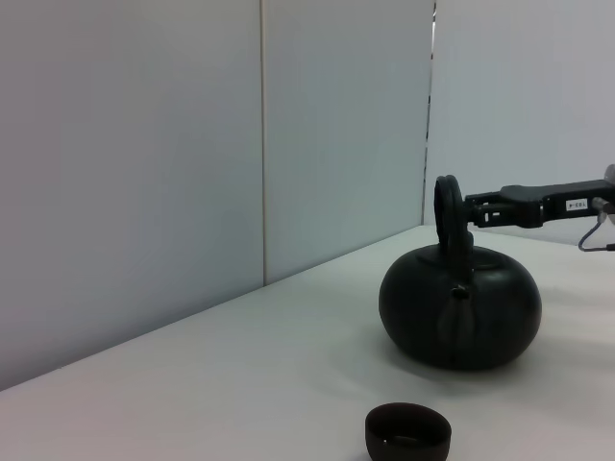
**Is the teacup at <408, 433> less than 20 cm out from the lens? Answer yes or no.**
no

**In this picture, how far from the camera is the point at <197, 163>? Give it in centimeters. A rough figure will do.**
58

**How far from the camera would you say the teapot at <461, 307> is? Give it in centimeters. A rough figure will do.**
44

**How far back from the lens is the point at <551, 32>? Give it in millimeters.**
835

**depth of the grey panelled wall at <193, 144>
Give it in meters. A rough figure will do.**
0.58

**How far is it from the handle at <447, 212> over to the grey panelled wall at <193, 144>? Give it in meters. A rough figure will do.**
0.26

